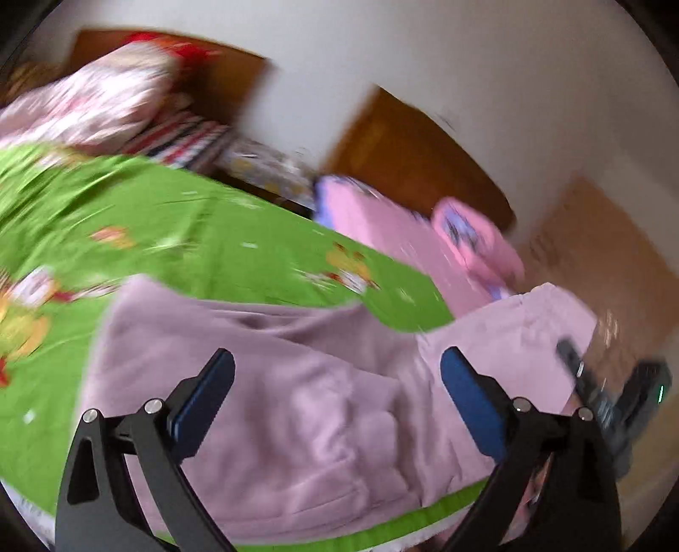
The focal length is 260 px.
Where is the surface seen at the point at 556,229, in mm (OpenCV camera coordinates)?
(2491, -606, 2154)

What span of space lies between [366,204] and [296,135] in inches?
28.79

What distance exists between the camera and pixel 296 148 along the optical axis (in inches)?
60.53

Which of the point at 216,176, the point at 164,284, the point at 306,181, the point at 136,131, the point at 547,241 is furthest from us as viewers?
the point at 547,241

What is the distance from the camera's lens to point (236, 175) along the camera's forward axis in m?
1.114

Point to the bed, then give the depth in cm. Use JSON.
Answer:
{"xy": [203, 251], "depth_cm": 31.8}

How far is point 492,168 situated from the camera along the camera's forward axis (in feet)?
5.934

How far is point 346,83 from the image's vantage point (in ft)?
4.183

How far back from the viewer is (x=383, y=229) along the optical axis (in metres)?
1.109

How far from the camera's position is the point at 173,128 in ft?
3.110

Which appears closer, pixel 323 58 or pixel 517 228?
pixel 323 58

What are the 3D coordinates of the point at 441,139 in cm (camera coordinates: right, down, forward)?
(72.3, -99.7, 152.1)

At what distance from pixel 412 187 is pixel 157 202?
1.636m

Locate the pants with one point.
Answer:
(306, 407)

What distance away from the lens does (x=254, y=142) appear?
144.4 centimetres

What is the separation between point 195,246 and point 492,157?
229.2 cm

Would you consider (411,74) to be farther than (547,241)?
No

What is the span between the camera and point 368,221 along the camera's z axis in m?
1.099

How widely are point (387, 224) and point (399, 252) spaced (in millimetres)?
232
